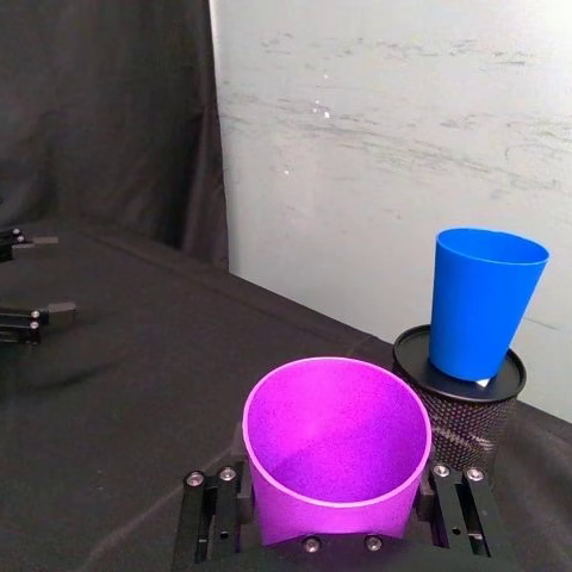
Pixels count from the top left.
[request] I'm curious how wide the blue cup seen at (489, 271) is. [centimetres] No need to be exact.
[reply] 5 cm, roughly.
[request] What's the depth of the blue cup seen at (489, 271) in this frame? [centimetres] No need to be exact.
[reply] Approximately 25 cm.
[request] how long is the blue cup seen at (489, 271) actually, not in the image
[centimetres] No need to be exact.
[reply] around 9 cm
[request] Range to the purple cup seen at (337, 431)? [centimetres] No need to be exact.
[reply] Roughly 17 cm from the viewpoint.
